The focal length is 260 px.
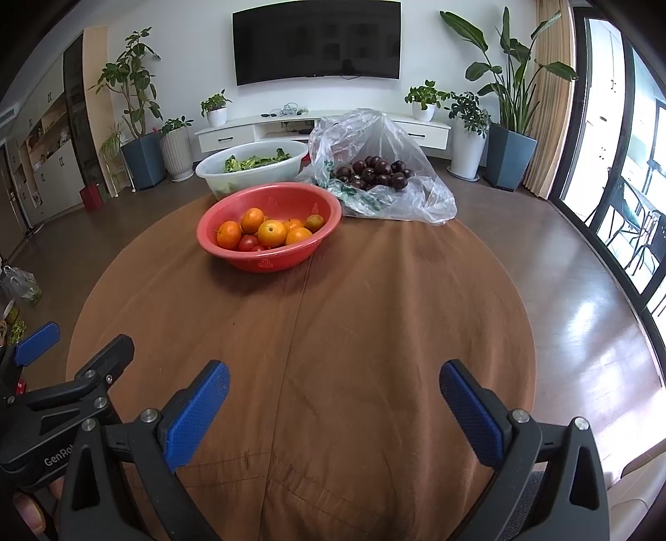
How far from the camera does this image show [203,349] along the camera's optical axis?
0.238 metres

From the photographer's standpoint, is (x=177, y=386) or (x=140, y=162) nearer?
(x=177, y=386)

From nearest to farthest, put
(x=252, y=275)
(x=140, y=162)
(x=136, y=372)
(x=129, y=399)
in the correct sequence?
(x=129, y=399) < (x=136, y=372) < (x=252, y=275) < (x=140, y=162)

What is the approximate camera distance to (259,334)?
25.4cm

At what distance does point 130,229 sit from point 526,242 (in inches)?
107.03

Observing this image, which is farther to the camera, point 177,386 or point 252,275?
point 252,275

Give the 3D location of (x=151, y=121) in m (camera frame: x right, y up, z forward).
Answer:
(-1.719, 1.572, 1.533)

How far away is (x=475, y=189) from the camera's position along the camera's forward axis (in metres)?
1.717

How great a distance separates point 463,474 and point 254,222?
1.227 feet

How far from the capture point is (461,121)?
153.7cm

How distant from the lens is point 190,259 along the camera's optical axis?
343 millimetres

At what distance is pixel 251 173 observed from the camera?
386mm

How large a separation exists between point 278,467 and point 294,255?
0.729 feet

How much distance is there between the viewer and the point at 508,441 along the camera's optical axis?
0.175 feet

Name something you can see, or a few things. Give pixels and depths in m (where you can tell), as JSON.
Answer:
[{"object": "red perforated plastic bowl", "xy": [266, 260], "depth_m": 0.278}, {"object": "brown matt cloth table cover", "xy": [374, 316], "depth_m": 0.269}, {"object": "clear crinkled glossy plastic bag", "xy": [416, 196]}]

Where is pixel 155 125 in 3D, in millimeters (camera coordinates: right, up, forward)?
(-1689, 1534, 1575)

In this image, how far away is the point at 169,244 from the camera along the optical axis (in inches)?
14.76

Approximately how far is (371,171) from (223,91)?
82.58 inches
